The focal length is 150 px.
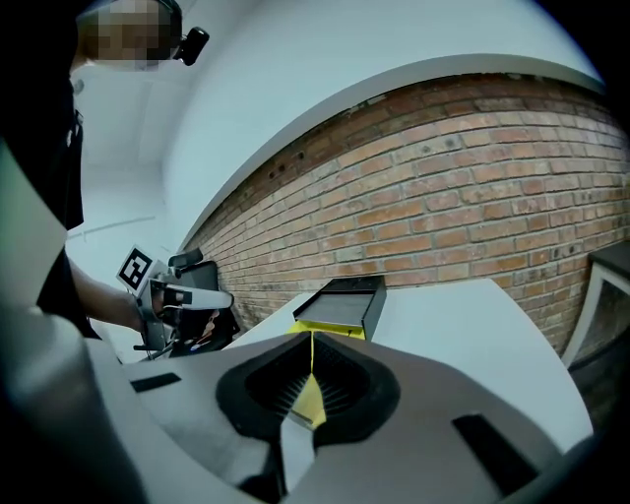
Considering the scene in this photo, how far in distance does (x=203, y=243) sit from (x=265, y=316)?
1.05 metres

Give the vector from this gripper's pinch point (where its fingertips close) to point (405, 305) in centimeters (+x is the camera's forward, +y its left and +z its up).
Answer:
(28.5, -27.1, -9.5)

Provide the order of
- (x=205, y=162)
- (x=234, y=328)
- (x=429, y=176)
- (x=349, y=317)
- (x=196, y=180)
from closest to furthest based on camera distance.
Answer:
1. (x=349, y=317)
2. (x=429, y=176)
3. (x=205, y=162)
4. (x=196, y=180)
5. (x=234, y=328)

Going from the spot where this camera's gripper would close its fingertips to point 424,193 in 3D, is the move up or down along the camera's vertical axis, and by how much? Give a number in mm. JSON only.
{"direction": "up", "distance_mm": 250}

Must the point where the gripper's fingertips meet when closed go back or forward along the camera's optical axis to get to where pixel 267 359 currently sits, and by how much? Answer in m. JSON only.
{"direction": "back", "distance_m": 0.041}

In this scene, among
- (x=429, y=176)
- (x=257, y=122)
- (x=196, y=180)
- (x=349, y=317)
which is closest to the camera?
(x=349, y=317)

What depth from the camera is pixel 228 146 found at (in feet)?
1.97

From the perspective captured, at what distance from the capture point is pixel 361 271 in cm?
56.2

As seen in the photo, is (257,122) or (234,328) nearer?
(257,122)

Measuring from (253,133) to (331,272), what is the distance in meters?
0.69

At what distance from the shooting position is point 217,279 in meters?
1.20

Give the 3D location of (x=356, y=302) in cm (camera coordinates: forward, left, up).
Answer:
(38.5, -11.0, -12.7)

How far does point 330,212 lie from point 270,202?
34.4 centimetres

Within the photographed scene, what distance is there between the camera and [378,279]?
453 millimetres

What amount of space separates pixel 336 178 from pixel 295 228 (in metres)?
0.28

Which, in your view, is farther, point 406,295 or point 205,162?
point 205,162

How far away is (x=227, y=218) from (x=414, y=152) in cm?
113.0

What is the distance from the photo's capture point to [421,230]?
0.42 meters

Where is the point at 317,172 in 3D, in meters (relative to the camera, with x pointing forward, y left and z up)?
(0.557, -0.006, 0.336)

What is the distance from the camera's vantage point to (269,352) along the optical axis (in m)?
0.07

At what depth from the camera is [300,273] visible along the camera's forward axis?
0.73 m

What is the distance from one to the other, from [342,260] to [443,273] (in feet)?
1.23

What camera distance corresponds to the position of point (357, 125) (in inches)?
16.83

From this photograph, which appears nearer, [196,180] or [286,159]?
[286,159]

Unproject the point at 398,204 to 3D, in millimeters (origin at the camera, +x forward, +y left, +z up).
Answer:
(441, -271, 170)

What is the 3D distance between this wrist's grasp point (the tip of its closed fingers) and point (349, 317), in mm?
256

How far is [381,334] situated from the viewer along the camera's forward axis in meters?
0.31
